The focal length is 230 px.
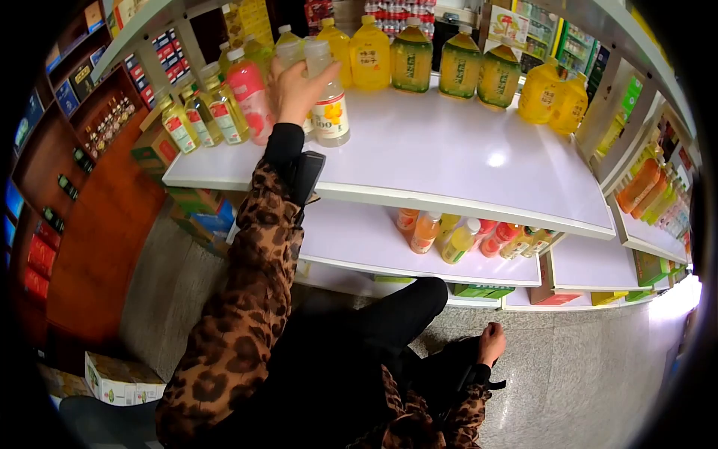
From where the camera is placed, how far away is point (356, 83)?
529mm

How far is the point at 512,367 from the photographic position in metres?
0.83

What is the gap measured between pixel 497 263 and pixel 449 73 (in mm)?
626

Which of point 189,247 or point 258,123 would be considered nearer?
point 258,123

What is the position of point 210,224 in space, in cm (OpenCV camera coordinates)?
(-70.3, 0.7, 91.8)

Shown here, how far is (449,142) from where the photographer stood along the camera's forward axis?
42.1 cm

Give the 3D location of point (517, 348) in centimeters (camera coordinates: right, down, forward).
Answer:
(83.1, 65.8, 87.0)

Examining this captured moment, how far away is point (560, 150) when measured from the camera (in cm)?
40.7

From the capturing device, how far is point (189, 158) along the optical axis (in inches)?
17.56

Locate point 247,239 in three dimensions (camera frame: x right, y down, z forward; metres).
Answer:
(-0.146, 0.021, 0.274)

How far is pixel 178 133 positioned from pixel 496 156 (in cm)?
72.4

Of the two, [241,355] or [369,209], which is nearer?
[241,355]

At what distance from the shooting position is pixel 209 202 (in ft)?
2.22

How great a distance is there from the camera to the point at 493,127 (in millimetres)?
442

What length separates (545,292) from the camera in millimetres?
824

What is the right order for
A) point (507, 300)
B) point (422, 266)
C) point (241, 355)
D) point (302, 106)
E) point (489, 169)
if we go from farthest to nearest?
point (507, 300)
point (422, 266)
point (489, 169)
point (302, 106)
point (241, 355)

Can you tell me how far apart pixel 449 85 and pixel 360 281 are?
2.763ft

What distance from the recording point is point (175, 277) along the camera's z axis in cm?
112.9

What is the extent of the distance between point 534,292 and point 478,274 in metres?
0.56

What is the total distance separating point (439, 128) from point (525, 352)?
1.23 metres

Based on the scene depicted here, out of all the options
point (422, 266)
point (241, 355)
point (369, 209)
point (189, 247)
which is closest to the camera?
point (241, 355)

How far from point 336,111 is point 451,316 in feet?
3.32

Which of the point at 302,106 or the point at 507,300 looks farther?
the point at 507,300
